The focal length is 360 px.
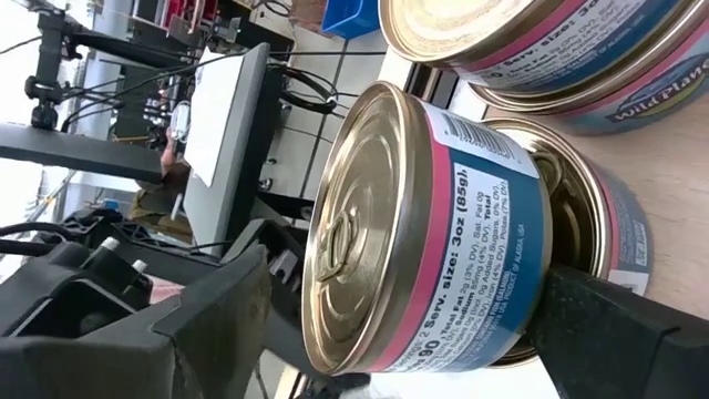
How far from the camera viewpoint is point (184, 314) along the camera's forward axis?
66 millimetres

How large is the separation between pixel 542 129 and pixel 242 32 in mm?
3329

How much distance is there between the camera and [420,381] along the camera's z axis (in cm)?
37.5

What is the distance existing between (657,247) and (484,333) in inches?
3.18

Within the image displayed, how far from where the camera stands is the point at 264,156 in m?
0.711

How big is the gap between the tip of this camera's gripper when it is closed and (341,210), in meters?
0.024

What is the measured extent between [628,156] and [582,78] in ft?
0.158

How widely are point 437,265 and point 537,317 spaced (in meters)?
0.034

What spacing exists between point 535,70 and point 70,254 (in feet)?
0.594

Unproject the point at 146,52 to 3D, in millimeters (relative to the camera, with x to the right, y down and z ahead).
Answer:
(-574, -403, 964)

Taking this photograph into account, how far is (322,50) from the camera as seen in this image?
9.384 feet

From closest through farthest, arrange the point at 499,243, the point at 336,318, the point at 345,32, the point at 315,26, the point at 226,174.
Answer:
the point at 499,243
the point at 336,318
the point at 226,174
the point at 345,32
the point at 315,26

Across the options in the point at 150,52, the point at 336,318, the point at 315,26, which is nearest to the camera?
the point at 336,318

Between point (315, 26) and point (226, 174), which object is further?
point (315, 26)

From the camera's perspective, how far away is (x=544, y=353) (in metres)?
0.089

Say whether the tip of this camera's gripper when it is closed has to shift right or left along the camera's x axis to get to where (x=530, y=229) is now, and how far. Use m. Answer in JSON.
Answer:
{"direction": "right", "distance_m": 0.032}

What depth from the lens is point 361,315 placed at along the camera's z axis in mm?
92

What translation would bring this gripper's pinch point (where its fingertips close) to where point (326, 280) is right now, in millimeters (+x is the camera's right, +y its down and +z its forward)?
(-21, 8, 9)

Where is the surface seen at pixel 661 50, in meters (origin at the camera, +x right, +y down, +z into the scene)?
(0.083, -0.041, 0.098)

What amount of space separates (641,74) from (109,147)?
2.479ft

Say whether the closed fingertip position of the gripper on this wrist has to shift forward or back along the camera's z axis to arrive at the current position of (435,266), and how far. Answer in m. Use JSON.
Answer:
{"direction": "back", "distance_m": 0.028}

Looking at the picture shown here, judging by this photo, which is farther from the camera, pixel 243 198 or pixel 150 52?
pixel 150 52

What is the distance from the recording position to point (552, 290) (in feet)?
0.283

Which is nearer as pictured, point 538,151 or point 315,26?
point 538,151

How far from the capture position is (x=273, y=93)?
69.6 cm

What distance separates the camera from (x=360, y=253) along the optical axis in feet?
0.331

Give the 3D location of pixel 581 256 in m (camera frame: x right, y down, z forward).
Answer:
(0.066, 0.016, 0.106)
